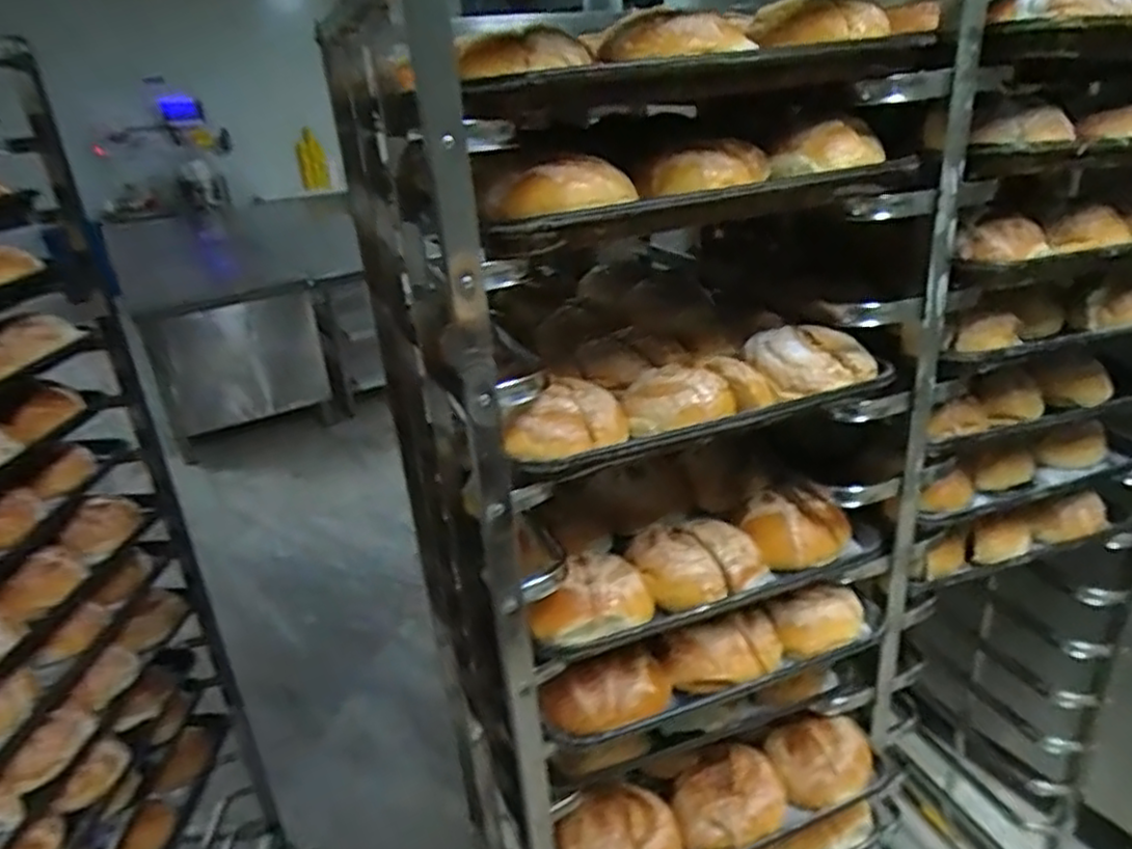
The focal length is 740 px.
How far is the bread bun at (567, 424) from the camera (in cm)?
64.0
